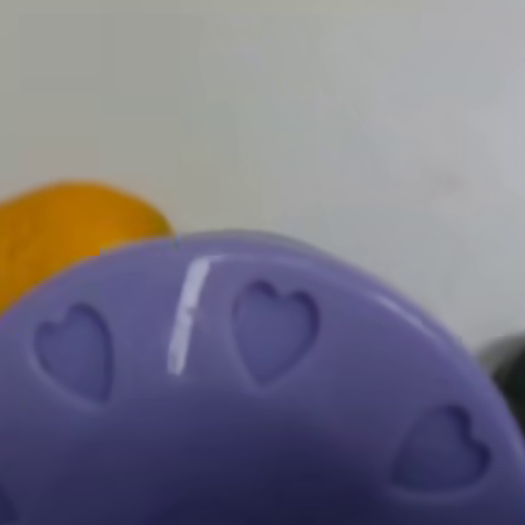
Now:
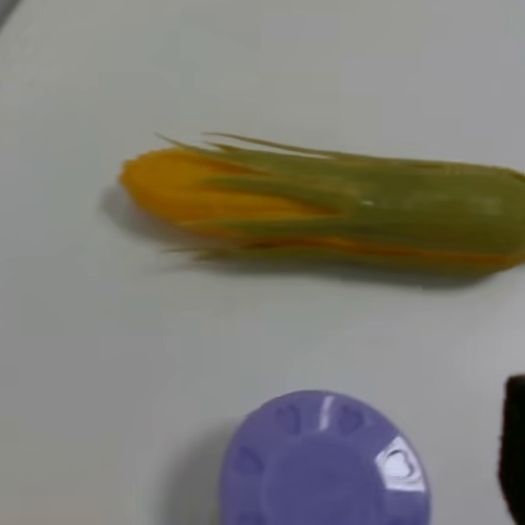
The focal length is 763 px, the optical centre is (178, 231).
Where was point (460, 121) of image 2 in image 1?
out of view
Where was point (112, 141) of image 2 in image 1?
out of view
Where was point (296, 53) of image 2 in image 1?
out of view
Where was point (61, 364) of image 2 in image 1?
[163, 20]
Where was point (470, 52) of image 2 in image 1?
out of view
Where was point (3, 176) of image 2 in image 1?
out of view
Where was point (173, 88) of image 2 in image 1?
out of view
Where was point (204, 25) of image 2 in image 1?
out of view
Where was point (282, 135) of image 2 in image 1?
out of view
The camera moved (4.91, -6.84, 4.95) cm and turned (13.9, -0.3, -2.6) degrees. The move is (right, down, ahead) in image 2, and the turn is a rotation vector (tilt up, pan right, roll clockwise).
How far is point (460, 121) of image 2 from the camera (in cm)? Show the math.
In image 1: out of view, so can't triangulate
Estimated depth ~ 37.7 cm
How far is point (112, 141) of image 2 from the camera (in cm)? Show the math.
In image 1: out of view, so can't triangulate
Estimated depth ~ 39.8 cm
